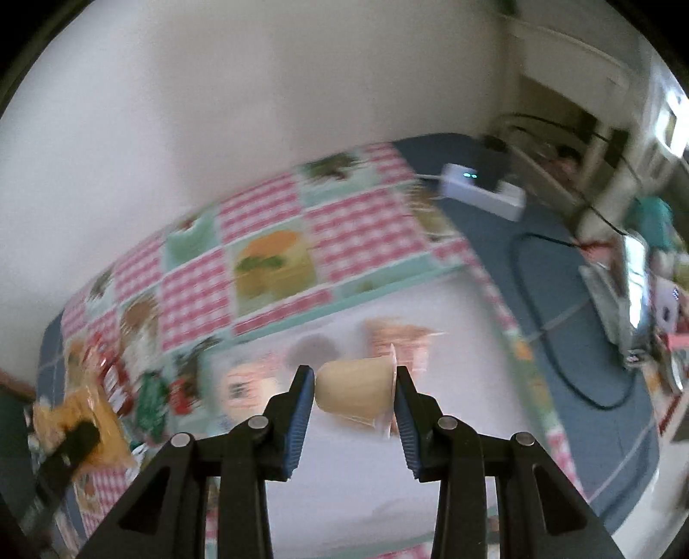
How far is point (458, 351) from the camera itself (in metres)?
0.24

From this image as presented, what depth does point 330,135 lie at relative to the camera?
1.213ft

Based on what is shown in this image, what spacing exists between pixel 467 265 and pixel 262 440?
24.1cm

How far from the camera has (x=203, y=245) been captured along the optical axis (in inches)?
13.59

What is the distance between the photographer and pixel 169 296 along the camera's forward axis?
0.32 metres

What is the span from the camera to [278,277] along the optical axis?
30.9 cm

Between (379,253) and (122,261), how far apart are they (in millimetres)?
456

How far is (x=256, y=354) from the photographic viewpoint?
0.26m

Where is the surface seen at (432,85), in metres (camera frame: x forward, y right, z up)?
(0.325, 0.144, 0.375)

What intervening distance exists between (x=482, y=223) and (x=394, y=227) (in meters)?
0.12

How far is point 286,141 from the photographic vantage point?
1.165 ft

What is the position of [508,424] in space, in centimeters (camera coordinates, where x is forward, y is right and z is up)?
(19.6, 14.9, -11.3)

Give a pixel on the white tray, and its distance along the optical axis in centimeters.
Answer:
(380, 481), 19.5 centimeters

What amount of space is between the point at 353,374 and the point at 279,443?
55 mm

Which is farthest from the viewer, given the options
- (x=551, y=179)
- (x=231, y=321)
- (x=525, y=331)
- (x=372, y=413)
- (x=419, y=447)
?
(x=551, y=179)

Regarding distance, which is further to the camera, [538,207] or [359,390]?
[538,207]

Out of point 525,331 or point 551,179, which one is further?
point 551,179

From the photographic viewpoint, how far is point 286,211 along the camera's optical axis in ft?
1.14

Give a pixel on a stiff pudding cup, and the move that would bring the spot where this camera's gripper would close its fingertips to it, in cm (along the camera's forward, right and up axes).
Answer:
(355, 389), offset (-1.5, 0.2, -0.3)
